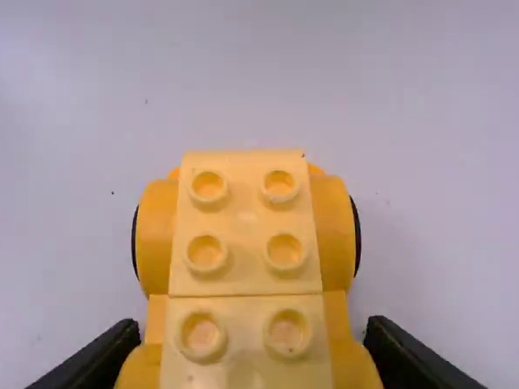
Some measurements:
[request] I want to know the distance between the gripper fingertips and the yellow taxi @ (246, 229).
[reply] 38 mm.
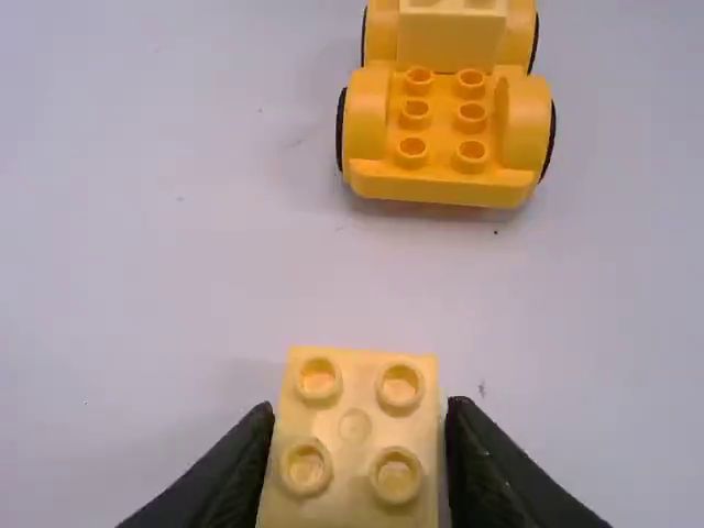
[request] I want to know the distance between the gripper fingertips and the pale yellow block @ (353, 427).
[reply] 18 mm.
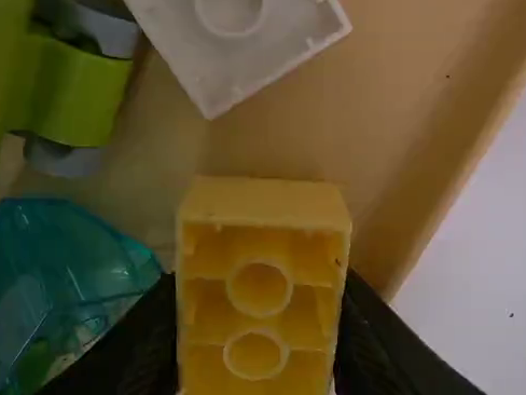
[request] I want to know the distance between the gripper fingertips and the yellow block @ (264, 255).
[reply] 23 mm.
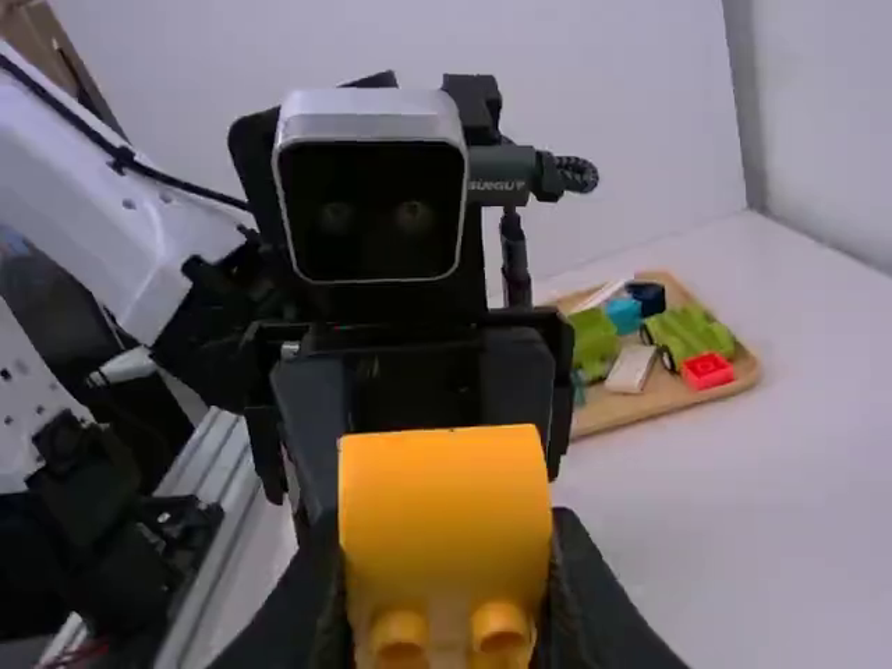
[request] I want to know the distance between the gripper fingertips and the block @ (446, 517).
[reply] 17 mm.
